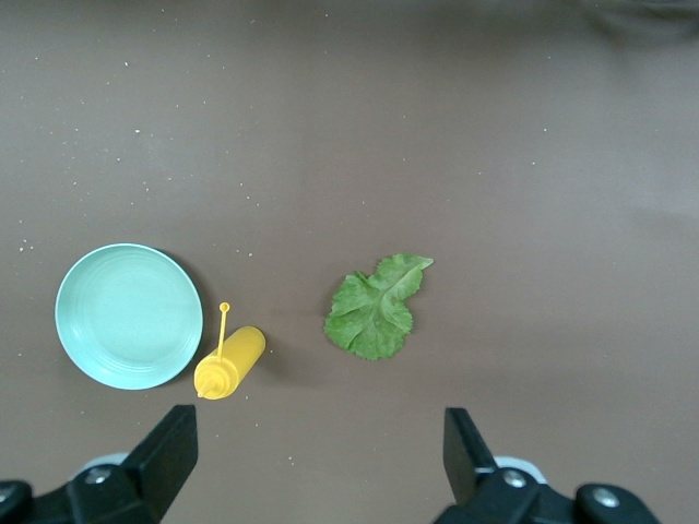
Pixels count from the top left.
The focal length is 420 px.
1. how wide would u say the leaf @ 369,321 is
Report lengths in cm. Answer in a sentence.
The width of the leaf @ 369,321 is 10.2 cm.
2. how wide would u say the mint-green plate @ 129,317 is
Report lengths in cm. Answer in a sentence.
The width of the mint-green plate @ 129,317 is 19.8 cm.
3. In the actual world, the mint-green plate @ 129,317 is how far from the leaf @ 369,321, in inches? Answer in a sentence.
A straight line from the mint-green plate @ 129,317 to the leaf @ 369,321 would be 13.0 in long.
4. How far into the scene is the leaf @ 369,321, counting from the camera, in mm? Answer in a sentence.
In camera coordinates, the leaf @ 369,321 has a depth of 575 mm.
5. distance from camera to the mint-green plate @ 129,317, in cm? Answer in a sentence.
Along the camera's viewing axis, the mint-green plate @ 129,317 is 58.0 cm out.
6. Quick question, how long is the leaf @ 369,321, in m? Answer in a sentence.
The maximum extent of the leaf @ 369,321 is roughly 0.143 m.
